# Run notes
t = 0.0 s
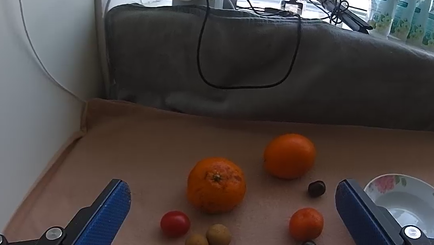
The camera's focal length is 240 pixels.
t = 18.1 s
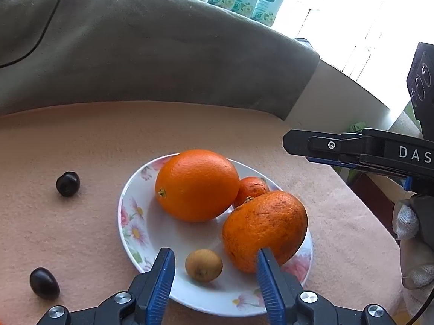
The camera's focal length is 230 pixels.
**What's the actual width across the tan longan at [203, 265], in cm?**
2.8 cm

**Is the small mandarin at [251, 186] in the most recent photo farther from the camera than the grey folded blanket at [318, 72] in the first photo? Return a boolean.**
False

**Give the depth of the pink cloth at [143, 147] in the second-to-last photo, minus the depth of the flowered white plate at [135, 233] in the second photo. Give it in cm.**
20.7 cm

